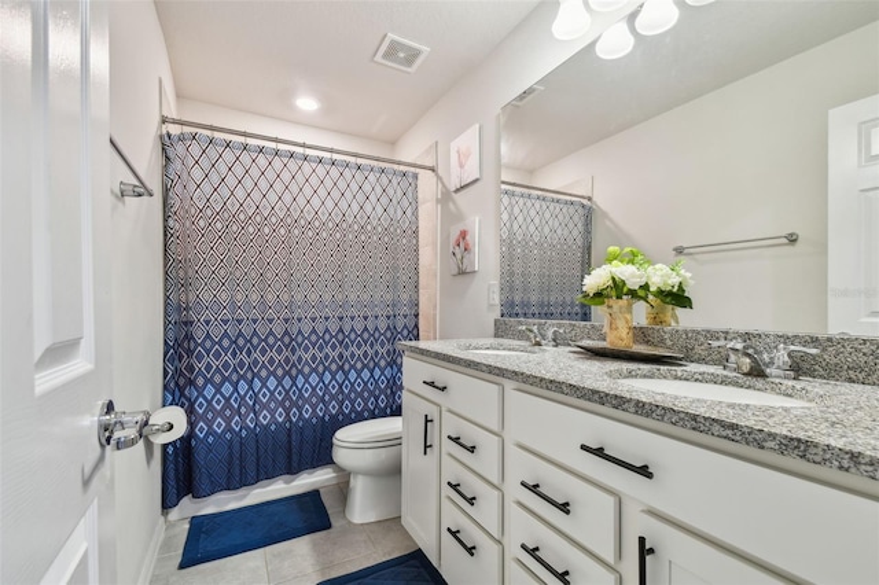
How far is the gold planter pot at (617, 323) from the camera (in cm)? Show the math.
Endpoints: (618, 299), (618, 348)
True size ≈ 16.5 cm
Size in the image = 348 − 299 = 49 px
Focal length ≈ 380 px
Depth = focal length × true size / size in the image = 380 × 16.5 / 49 = 128.0 cm
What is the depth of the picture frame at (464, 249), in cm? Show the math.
Endpoints: (464, 220), (463, 274)
True size ≈ 30.7 cm
Size in the image = √((464 − 463)² + (274 − 220)²) = 54 px
Depth = focal length × true size / size in the image = 380 × 30.7 / 54 = 216.0 cm
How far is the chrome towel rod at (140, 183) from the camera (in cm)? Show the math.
Endpoints: (109, 135), (152, 196)
True size ≈ 23.3 cm
Size in the image = √((152 − 109)² + (196 − 135)²) = 75 px
Depth = focal length × true size / size in the image = 380 × 23.3 / 75 = 118.1 cm
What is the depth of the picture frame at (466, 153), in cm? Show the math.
Endpoints: (479, 124), (451, 191)
True size ≈ 41.2 cm
Size in the image = √((479 − 451)² + (191 − 124)²) = 73 px
Depth = focal length × true size / size in the image = 380 × 41.2 / 73 = 214.5 cm
